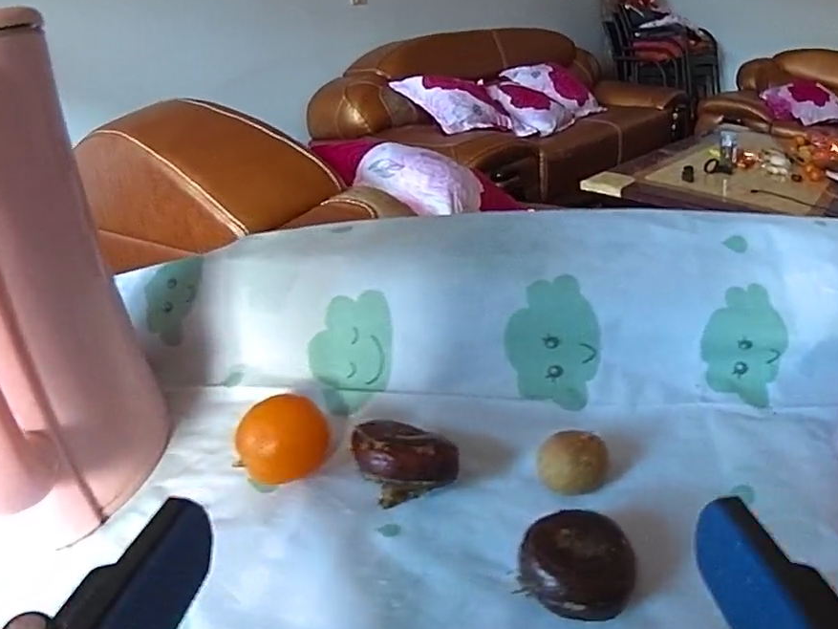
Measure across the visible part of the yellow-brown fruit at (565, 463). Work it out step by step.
Physical span ≈ 2.8 cm
Edges: (535, 463), (609, 463)
Span in pixels = 609 - 535 = 74 px
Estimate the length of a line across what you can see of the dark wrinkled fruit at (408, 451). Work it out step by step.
Physical span ≈ 3.3 cm
Edges: (361, 471), (443, 437)
Span in pixels = √((443 - 361)² + (471 - 437)²) = 89 px
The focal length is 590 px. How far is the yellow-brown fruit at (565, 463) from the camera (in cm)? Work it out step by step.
Depth = focal length × physical span / span in pixels = 590 × 2.8 / 74 = 22.3 cm
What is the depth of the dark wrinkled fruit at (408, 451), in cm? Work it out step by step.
Depth = focal length × physical span / span in pixels = 590 × 3.3 / 89 = 21.9 cm
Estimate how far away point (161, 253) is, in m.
1.18
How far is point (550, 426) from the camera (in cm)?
25.1
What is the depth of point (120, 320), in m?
0.24
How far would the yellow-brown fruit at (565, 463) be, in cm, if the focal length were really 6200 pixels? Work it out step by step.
Depth = focal length × physical span / span in pixels = 6200 × 2.8 / 74 = 234.6 cm
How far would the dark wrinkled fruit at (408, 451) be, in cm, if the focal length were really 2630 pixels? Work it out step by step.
Depth = focal length × physical span / span in pixels = 2630 × 3.3 / 89 = 97.5 cm
